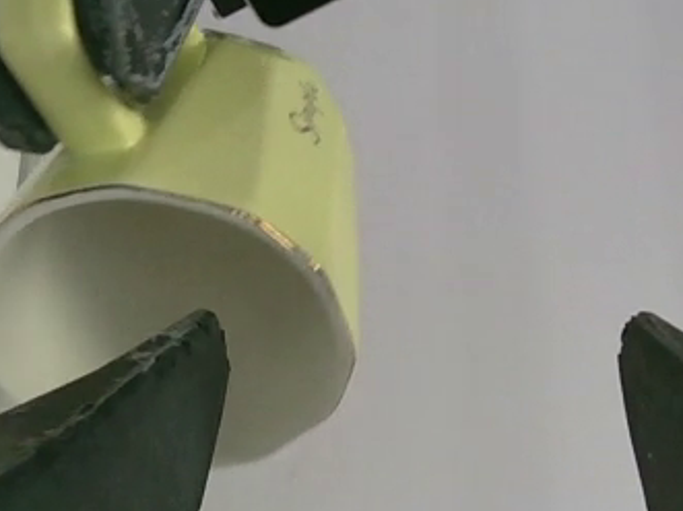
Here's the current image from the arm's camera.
(1) Quick one: depth of pixel (141, 338)?
(A) 5.2 inches
(B) 8.3 inches
Solution: (B) 8.3 inches
(2) Is the separation between pixel (510, 50) and the camera under 20 inches?
(A) Yes
(B) No
Solution: (B) No
(3) Can you tell how far pixel (217, 25) is from the camera?
(A) 27.1 inches
(B) 54.8 inches
Solution: (A) 27.1 inches
(4) Pixel (102, 167) is how far from the camera?
(A) 3.7 inches
(B) 6.4 inches
Solution: (B) 6.4 inches
(5) Estimate depth: pixel (599, 64).
(A) 12.5 inches
(B) 24.9 inches
Solution: (B) 24.9 inches
